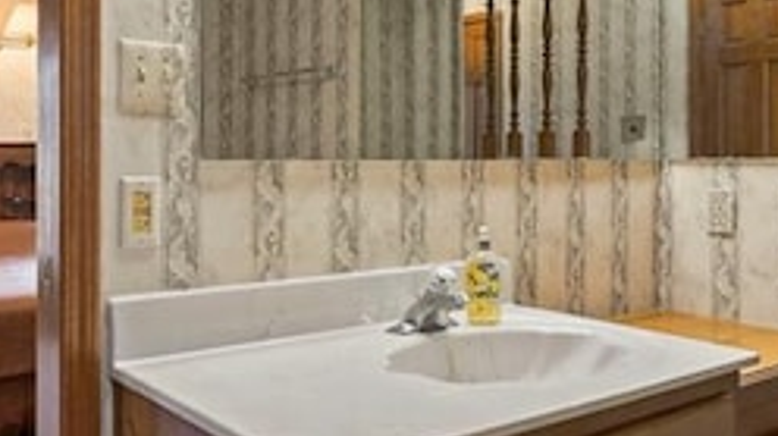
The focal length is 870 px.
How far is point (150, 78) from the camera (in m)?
1.440
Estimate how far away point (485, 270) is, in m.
1.720
